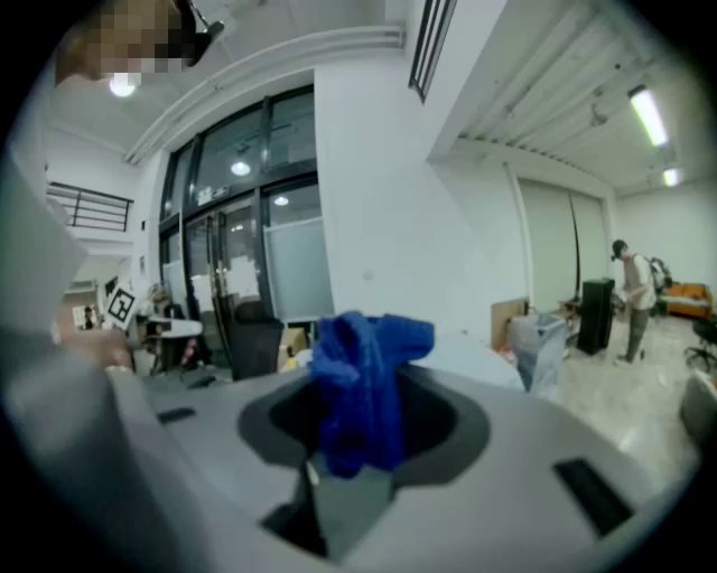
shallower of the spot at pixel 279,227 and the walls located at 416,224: the walls located at 416,224
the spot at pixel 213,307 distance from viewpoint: 7 ft
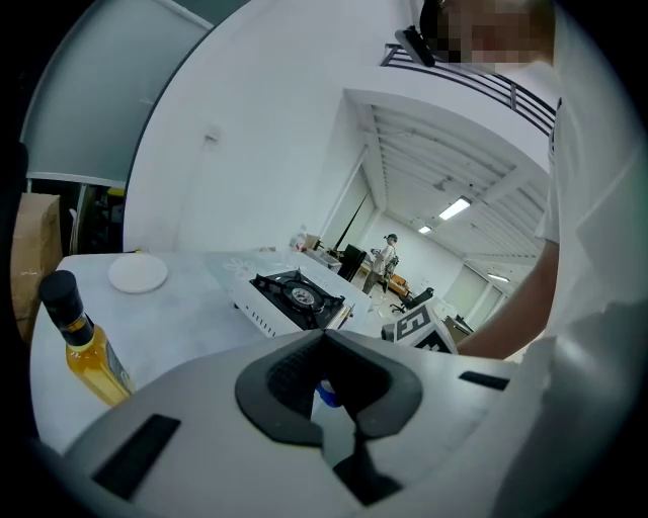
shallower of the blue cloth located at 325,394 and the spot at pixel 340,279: the blue cloth located at 325,394
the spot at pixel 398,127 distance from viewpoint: 5 ft
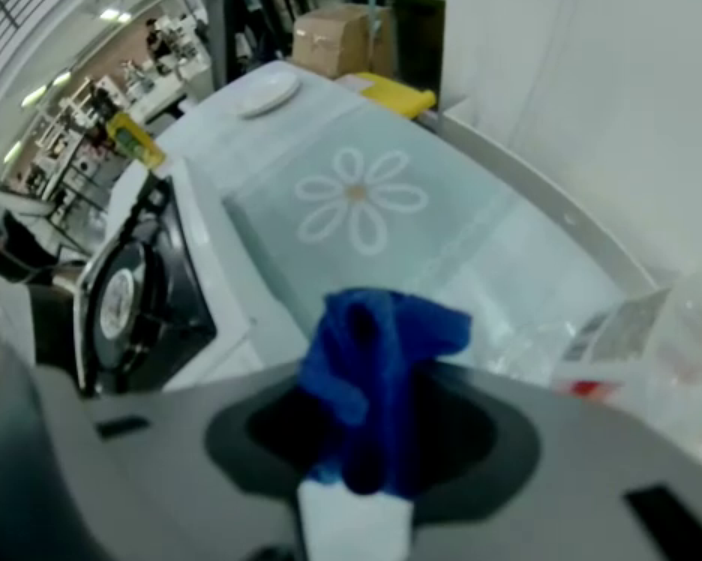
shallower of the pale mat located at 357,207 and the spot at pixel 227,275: the spot at pixel 227,275
